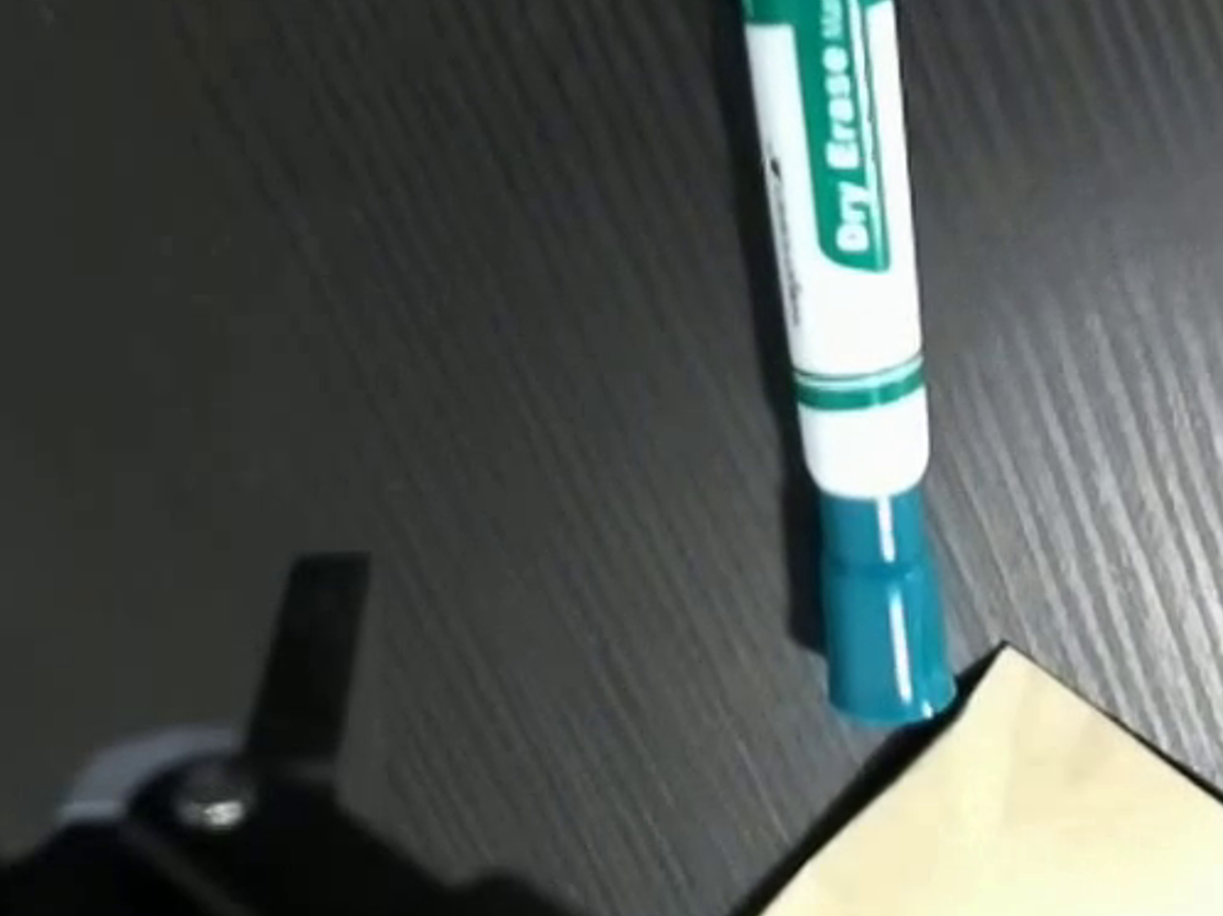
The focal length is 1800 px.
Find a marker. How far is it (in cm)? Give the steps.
Pixel: (850, 263)
Edges: (774, 240), (911, 227)
Size in the image = sqrt((911 - 774)^2 + (240 - 227)^2) = 138 px
True size: about 1.8 cm
Distance from the camera = focal length * true size / size in the image = 1800 * 1.8 / 138 = 23.5 cm
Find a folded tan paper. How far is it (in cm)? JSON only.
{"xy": [1071, 907], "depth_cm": 28.4}
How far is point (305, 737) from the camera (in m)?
0.126
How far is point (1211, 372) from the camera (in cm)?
25.5
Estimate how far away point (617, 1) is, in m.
0.237
